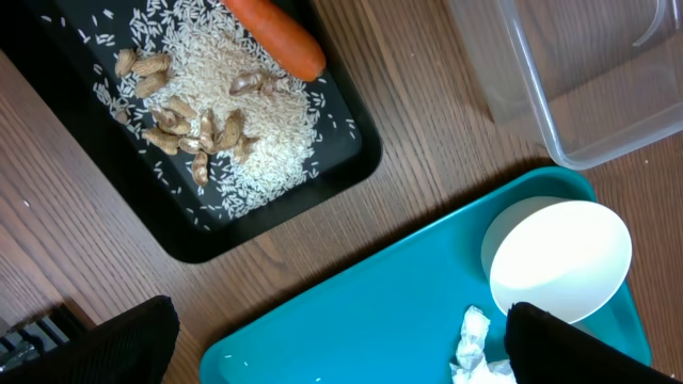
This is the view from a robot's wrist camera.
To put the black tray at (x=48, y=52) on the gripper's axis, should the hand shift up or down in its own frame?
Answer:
up
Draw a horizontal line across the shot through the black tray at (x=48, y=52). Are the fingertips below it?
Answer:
yes
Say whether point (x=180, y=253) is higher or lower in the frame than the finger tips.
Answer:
higher
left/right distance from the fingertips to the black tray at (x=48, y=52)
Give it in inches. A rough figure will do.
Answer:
left by 8 in
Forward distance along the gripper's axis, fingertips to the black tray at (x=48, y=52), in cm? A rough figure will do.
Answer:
19 cm
